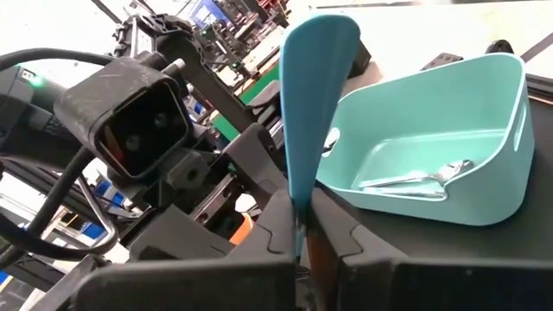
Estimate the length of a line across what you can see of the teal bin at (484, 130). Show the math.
True size ≈ 20.9 cm
Edges: (417, 217), (440, 66)
Size in the image = √((440 - 417)² + (217 - 66)²) = 153 px
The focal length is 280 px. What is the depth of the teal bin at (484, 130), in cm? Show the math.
Depth = focal length · true size / size in the image = 280 · 20.9 / 153 = 38.2 cm
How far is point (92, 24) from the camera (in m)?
2.611
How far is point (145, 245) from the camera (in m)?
0.124
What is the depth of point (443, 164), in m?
0.411
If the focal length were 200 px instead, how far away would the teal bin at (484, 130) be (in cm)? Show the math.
Depth = focal length · true size / size in the image = 200 · 20.9 / 153 = 27.3 cm
